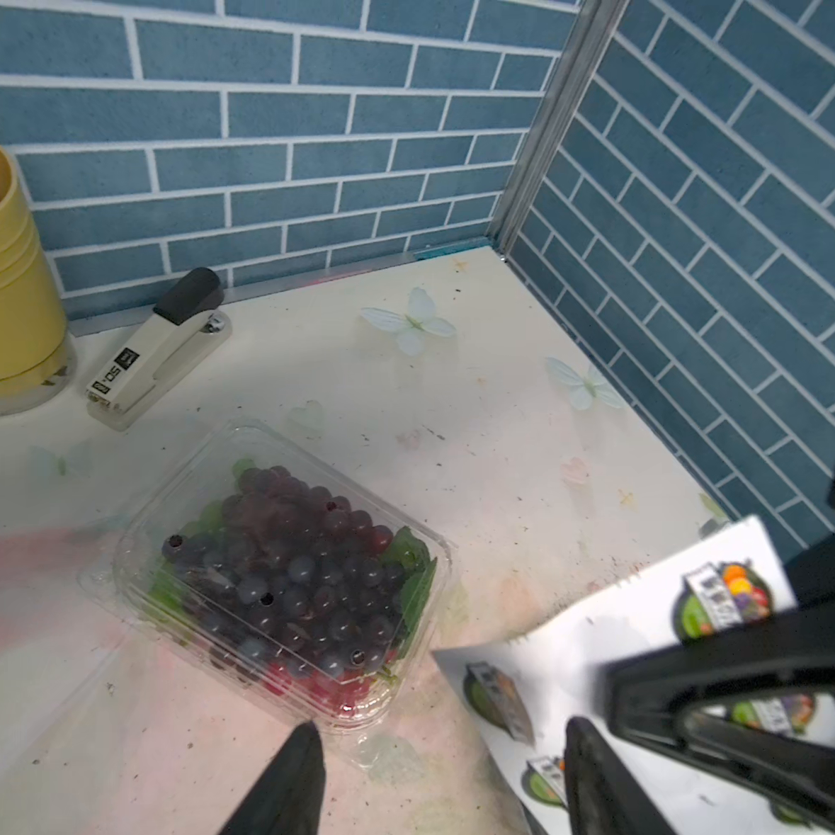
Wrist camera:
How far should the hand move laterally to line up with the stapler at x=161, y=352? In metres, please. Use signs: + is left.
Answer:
0.234
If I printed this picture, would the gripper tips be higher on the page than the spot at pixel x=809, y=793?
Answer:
yes
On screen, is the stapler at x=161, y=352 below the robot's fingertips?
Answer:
no
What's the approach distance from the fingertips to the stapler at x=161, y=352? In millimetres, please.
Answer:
330
